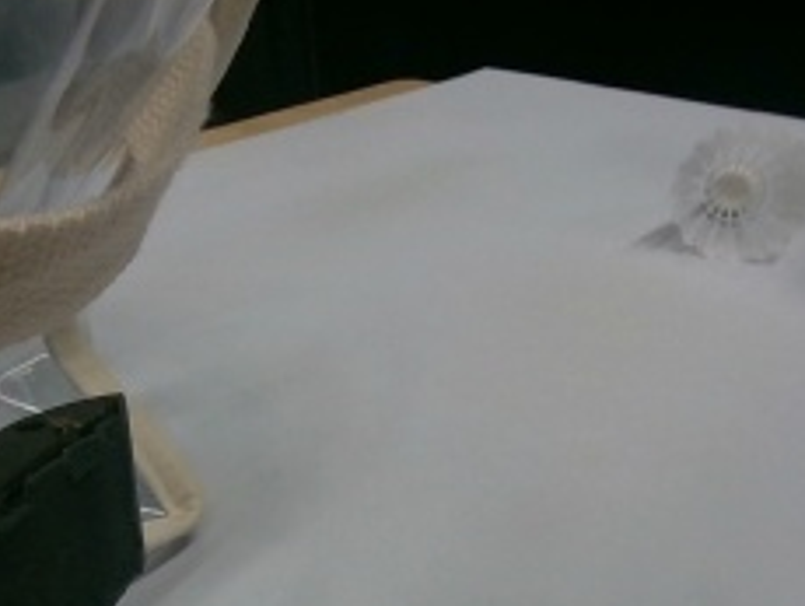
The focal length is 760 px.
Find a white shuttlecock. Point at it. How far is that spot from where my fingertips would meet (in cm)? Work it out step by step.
Where the fingertips would meet: pixel (506, 450), depth ≈ 11.4 cm
White shuttlecock: pixel (747, 169), depth ≈ 36.0 cm
Forward = object depth - fingertip depth = 36.0 - 11.4 = 24.6 cm
Right of the fingertips ≈ 13.6 cm
Down from the fingertips ≈ -11.7 cm
Straight-line distance = sqrt(forward^2 + right^2 + down^2) = sqrt(24.6^2 + 13.6^2 + (-11.7)^2) = 30.4 cm
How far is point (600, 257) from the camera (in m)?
0.364
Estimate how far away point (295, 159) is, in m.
0.482
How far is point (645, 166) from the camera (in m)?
0.475
